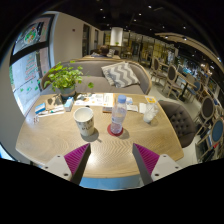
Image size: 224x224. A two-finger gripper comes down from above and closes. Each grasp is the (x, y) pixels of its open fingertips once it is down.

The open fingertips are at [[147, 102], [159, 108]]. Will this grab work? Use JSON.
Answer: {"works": false, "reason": "misses"}

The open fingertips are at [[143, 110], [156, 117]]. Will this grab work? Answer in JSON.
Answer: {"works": false, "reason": "slips"}

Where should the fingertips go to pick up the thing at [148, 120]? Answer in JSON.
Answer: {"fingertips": [[144, 108], [157, 113]]}

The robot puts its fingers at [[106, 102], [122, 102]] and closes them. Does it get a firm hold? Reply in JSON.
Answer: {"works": false, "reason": "finger_hits_object"}

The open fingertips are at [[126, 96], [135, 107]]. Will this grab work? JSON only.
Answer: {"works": false, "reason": "misses"}

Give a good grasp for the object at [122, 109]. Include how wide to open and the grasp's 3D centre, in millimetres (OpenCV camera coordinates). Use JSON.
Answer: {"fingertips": [[113, 104], [129, 103]], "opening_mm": 60, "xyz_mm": [35, -29, 329]}

